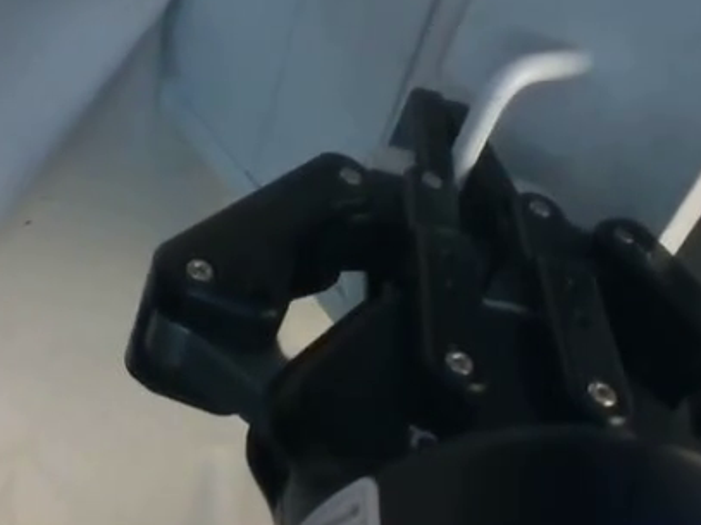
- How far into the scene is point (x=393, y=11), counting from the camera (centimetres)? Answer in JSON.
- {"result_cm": 40.2}
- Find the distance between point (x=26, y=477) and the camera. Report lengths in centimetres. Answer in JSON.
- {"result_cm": 72.4}
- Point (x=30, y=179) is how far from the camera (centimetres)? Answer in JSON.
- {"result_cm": 53.1}
